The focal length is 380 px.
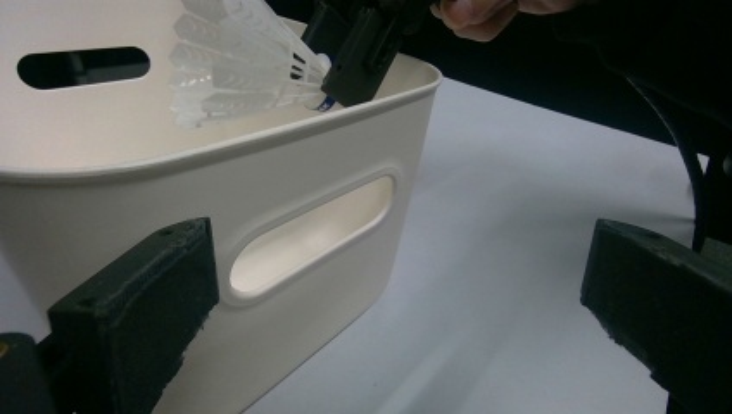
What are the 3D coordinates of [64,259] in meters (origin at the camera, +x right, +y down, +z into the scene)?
(-0.079, 0.014, 0.097)

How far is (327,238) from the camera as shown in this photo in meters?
0.290

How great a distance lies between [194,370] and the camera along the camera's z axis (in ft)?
0.467

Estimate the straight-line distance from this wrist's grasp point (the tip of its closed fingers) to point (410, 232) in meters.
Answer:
0.209

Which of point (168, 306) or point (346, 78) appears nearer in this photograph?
point (168, 306)

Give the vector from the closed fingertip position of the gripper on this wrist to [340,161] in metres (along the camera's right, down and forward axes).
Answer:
(-0.019, -0.025, 0.030)

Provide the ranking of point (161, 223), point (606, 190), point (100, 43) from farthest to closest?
point (606, 190) → point (100, 43) → point (161, 223)

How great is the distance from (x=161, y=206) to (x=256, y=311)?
0.068 metres

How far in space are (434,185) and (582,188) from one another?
0.174 metres

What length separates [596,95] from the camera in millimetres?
655

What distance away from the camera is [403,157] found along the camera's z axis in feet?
0.589

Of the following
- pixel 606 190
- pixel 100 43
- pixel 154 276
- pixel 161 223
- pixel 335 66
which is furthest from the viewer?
pixel 606 190

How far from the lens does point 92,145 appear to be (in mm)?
292

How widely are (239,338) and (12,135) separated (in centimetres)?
23.7

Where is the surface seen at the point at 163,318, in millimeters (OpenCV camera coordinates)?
(-35, 19, 64)

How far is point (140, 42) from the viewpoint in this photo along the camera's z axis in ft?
0.960

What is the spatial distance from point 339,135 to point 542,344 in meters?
0.199

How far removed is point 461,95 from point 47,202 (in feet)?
2.066

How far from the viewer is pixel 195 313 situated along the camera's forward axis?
7.5 cm

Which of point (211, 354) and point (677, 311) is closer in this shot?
point (677, 311)

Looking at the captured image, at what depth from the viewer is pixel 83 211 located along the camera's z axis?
0.091m

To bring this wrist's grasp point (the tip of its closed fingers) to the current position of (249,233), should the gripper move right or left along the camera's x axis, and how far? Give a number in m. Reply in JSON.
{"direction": "left", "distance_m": 0.049}

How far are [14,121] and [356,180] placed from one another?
10.11 inches

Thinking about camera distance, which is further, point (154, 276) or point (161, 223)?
point (161, 223)

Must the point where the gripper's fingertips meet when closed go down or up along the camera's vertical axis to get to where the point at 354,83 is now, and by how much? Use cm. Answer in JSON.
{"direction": "up", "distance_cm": 6.5}

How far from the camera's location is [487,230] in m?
0.334

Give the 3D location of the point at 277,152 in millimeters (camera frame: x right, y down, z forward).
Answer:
(-28, -17, 118)
